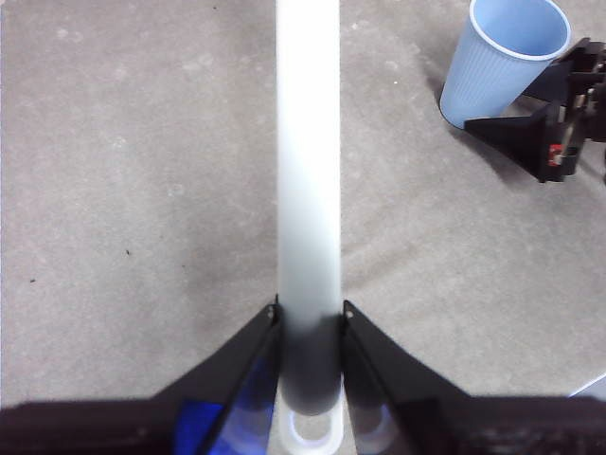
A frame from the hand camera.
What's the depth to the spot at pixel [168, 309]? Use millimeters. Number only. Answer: 336
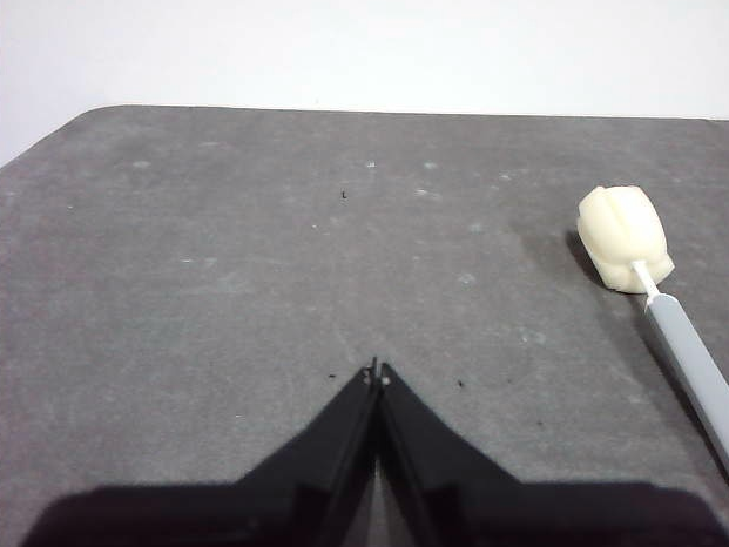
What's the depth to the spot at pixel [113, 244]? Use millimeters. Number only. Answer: 418
